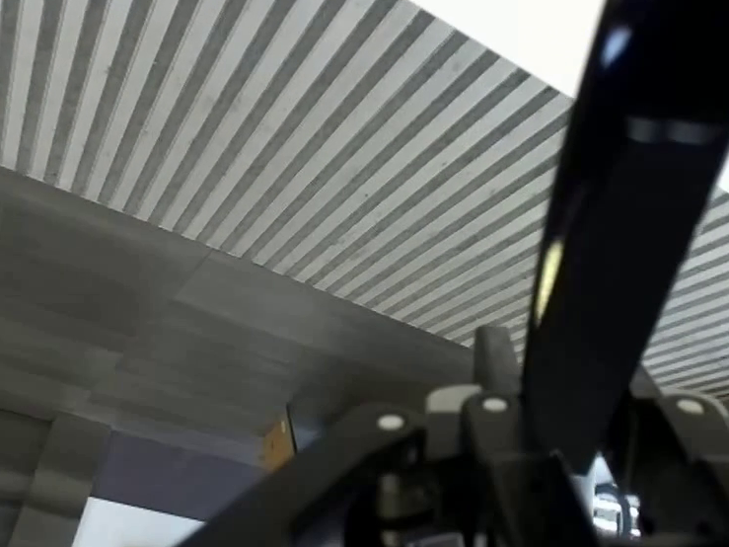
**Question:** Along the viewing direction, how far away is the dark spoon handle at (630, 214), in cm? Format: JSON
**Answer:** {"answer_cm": 9.9}

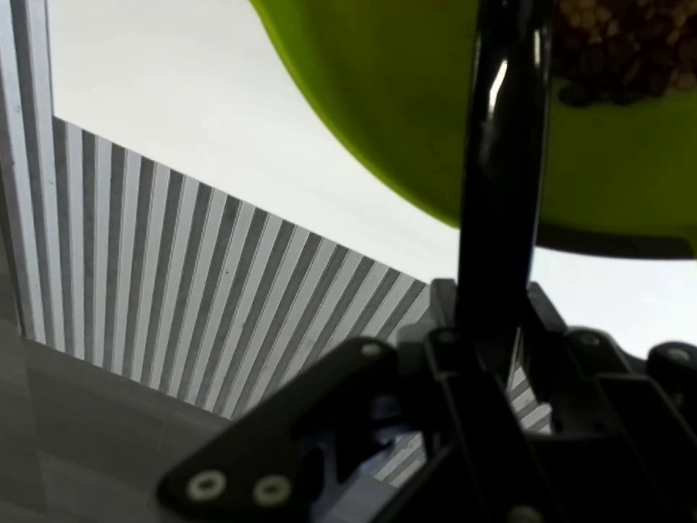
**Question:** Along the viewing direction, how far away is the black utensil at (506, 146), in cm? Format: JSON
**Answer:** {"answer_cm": 12.8}

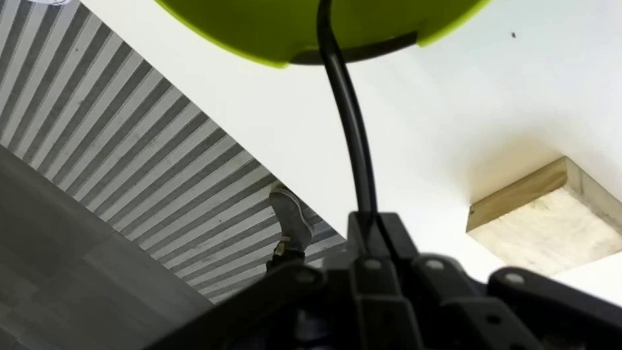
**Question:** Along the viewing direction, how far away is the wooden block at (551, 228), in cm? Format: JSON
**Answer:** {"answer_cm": 31.6}

